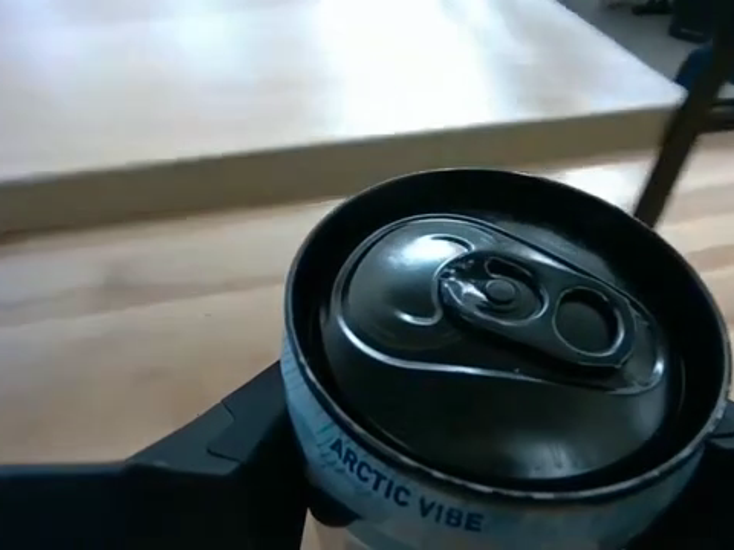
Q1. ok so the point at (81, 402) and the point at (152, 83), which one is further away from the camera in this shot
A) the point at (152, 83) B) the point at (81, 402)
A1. B)

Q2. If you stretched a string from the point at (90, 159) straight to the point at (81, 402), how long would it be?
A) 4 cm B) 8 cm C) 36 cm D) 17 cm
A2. D)

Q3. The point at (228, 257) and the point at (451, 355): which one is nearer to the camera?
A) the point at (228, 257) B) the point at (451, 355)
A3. B)

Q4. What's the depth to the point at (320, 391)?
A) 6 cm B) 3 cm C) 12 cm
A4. A)

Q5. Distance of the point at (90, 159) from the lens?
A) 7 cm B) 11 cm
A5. B)

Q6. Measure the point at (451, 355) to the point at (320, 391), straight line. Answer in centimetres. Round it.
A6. 2 cm.

